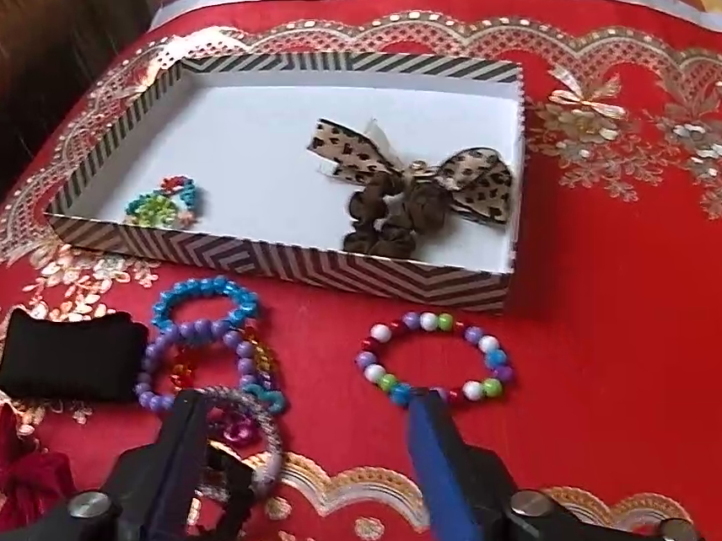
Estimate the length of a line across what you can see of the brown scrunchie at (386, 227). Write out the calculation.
True size ≈ 6.0 cm
Opposite edges: (347, 209), (443, 223)
Size in pixels = √((443 - 347)² + (223 - 209)²) = 97 px
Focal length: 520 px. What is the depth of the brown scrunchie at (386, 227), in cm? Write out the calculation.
Distance = focal length · true size / size in pixels = 520 · 6.0 / 97 = 32.2 cm
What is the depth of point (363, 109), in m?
0.418
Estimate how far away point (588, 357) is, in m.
0.243
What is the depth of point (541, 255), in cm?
29.2
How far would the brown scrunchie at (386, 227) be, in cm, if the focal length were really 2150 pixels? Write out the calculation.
Distance = focal length · true size / size in pixels = 2150 · 6.0 / 97 = 133.0 cm
